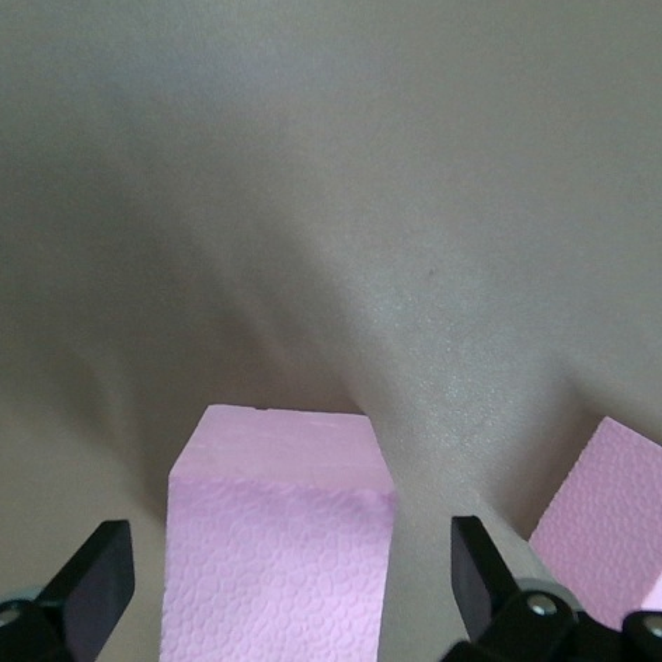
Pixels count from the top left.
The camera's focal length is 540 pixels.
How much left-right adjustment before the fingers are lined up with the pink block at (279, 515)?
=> left by 0.2 cm
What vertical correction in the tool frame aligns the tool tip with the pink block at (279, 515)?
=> up by 1.4 cm
